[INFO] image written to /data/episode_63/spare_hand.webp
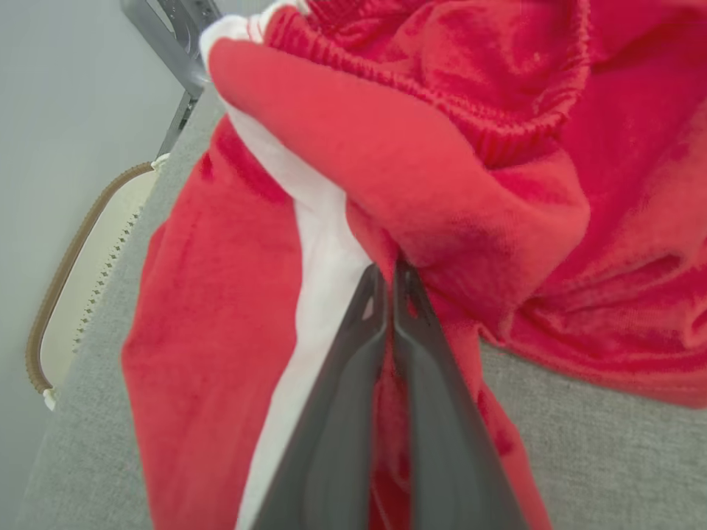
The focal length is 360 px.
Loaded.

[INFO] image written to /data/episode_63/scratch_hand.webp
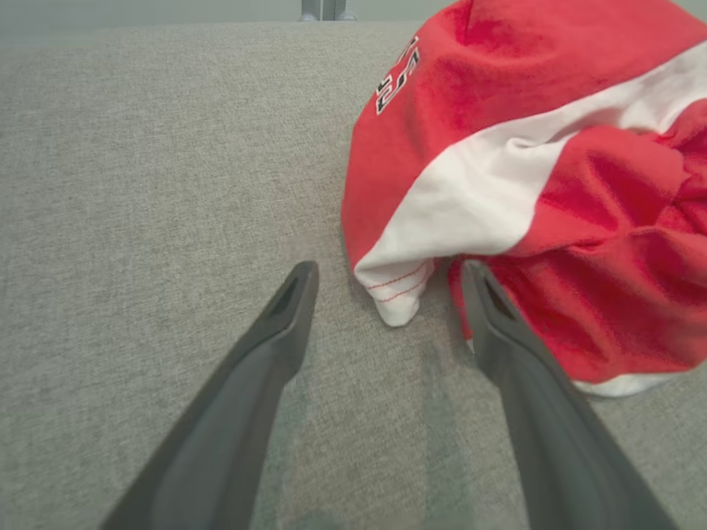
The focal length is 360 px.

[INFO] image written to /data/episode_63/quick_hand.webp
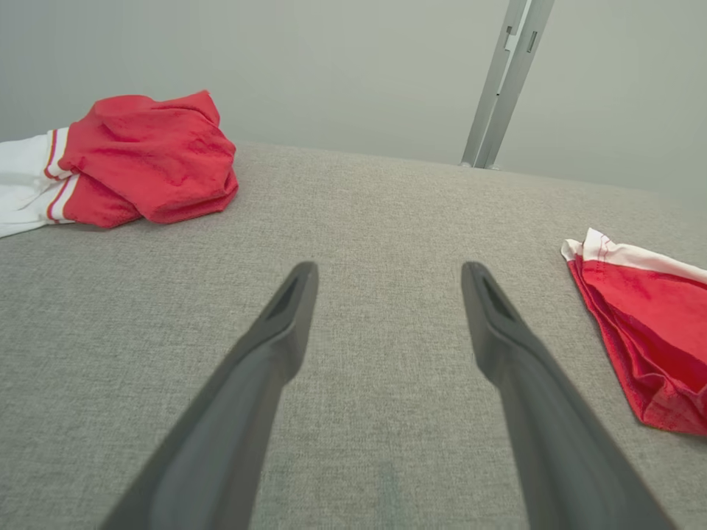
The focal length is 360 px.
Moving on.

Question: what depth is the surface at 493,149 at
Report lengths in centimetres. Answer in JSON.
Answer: {"result_cm": 74.3}

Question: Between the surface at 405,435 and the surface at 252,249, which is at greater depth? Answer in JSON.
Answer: {"result": "surface at 252,249"}

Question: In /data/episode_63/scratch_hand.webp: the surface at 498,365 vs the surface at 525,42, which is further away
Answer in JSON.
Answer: {"result": "surface at 525,42"}

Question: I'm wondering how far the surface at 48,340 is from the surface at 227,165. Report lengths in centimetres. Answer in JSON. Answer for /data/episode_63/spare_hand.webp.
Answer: {"result_cm": 46.0}

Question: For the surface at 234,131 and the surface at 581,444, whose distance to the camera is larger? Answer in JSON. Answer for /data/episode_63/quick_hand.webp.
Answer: {"result": "surface at 234,131"}

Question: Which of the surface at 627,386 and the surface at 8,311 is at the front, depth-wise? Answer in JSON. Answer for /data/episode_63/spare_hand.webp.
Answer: {"result": "surface at 627,386"}

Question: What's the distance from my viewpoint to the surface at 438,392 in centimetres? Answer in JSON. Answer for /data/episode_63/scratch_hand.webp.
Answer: {"result_cm": 12.9}

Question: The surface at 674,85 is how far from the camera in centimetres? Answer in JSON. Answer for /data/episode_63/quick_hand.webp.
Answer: {"result_cm": 64.8}

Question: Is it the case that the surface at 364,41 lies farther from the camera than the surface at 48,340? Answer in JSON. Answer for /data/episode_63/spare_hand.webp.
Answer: {"result": false}

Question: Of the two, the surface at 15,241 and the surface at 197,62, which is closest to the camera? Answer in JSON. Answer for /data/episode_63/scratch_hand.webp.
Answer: {"result": "surface at 15,241"}

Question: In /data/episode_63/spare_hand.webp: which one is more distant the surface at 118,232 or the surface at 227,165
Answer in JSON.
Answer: {"result": "surface at 118,232"}

